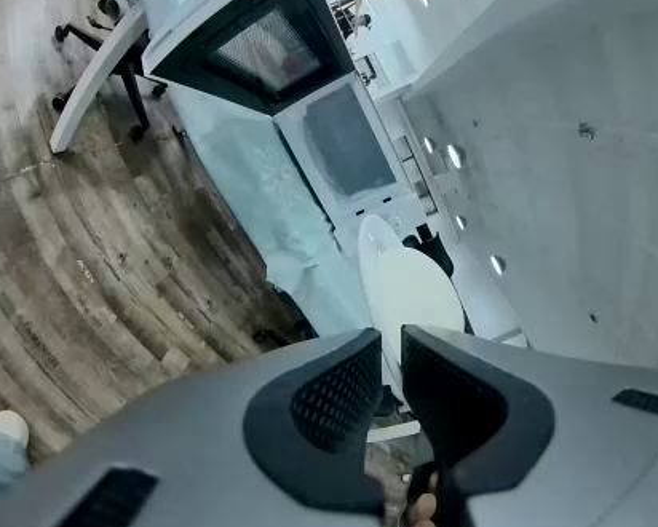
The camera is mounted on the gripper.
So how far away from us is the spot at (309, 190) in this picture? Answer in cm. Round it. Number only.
60
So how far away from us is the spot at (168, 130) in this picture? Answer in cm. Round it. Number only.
108
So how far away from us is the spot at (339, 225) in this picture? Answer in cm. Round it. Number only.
62
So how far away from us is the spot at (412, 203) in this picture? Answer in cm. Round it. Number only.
53
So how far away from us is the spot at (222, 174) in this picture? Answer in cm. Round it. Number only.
44
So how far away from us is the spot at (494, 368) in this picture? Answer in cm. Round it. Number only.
6
